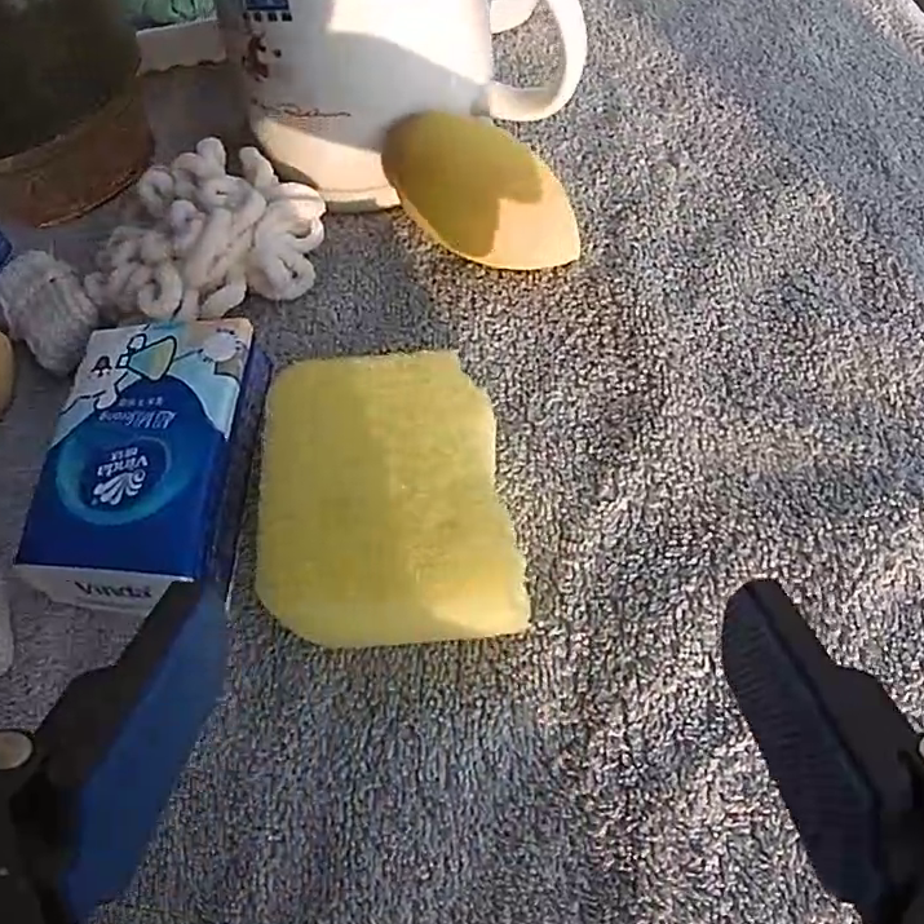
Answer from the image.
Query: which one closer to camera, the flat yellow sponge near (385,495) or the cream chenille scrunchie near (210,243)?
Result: Pretty sure it's the flat yellow sponge.
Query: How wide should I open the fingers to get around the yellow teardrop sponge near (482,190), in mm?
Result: 39 mm, roughly.
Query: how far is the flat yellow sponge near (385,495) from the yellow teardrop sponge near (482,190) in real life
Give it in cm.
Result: Roughly 9.7 cm.
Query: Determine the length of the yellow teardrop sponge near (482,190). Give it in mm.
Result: Roughly 64 mm.
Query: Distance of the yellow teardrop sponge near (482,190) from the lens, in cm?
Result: Approximately 21.9 cm.
